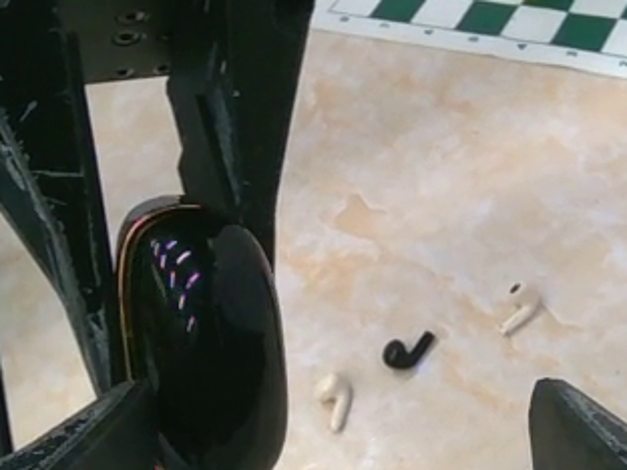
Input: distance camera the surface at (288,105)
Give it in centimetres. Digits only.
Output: 16.8
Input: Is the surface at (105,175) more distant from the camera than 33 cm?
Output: Yes
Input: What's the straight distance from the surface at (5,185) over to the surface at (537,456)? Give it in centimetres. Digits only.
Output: 12.1
